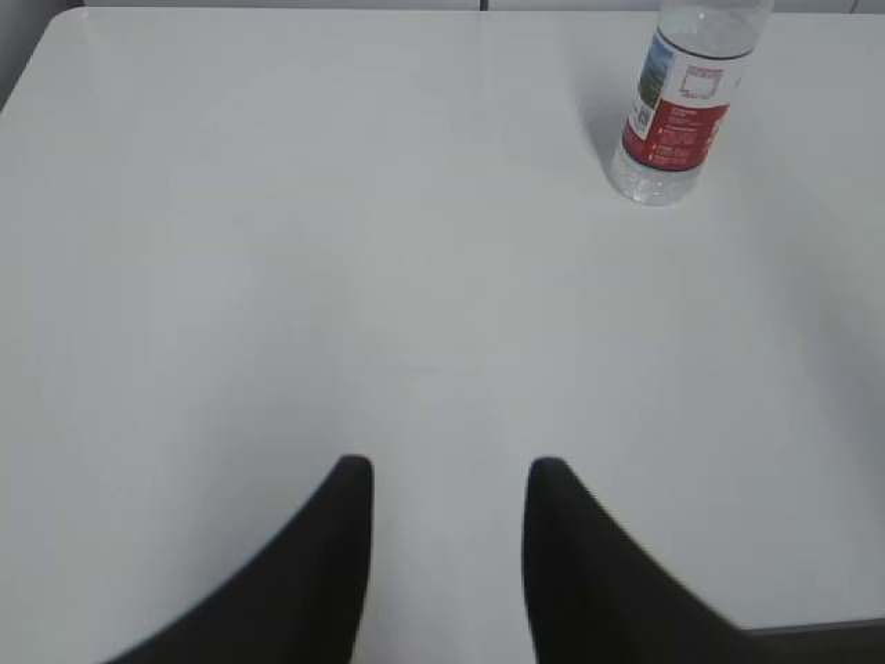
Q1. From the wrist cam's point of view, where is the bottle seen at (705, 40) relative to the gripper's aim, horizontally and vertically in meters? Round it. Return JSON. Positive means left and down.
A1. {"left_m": -0.15, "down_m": -0.08}

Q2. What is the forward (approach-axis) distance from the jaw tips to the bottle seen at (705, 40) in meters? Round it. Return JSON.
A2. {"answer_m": 0.33}

